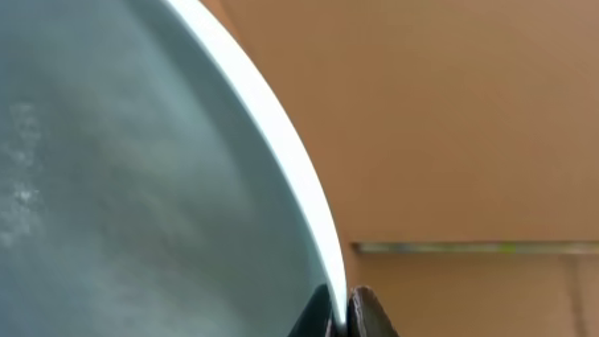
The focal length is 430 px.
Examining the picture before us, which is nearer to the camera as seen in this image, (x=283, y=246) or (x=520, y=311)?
(x=283, y=246)

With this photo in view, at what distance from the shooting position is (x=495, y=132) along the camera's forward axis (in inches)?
25.97

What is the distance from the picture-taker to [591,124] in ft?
1.974

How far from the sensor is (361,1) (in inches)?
22.13

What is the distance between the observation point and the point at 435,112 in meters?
0.662

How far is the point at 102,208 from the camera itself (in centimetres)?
13.8

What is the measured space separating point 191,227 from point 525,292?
0.867 metres

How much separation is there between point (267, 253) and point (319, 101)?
1.994ft

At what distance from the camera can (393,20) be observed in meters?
0.569

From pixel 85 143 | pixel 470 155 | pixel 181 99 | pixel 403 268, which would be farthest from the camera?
pixel 403 268

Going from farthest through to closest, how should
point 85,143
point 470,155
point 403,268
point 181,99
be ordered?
point 403,268, point 470,155, point 85,143, point 181,99

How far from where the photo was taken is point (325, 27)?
0.603 metres

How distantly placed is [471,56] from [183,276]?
0.554 meters

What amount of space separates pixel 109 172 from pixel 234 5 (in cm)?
53.7

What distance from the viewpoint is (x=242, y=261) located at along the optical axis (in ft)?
0.399

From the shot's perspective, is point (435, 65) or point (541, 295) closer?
point (435, 65)

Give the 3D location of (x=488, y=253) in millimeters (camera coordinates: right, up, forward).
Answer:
(409, -183, 895)

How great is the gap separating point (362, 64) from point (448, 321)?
543 mm

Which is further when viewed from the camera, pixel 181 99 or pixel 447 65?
pixel 447 65

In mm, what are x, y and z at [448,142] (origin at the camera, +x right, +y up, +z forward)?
(252, 44, 699)

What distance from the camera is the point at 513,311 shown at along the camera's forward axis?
79.9cm

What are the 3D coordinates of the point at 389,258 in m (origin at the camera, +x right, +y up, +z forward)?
(0.209, -0.207, 0.982)
